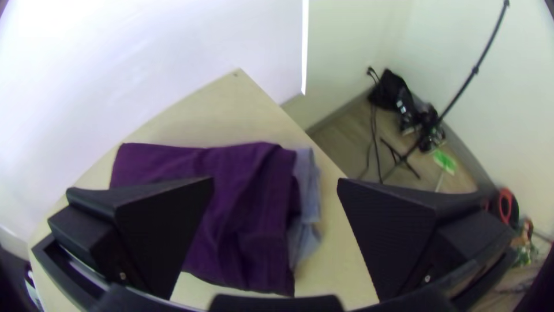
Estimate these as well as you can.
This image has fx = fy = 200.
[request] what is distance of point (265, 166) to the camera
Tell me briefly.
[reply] I'd estimate 225 millimeters.
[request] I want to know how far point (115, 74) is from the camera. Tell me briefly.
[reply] I'd estimate 347 millimeters.
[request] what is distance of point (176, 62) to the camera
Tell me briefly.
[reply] Its depth is about 444 millimeters.
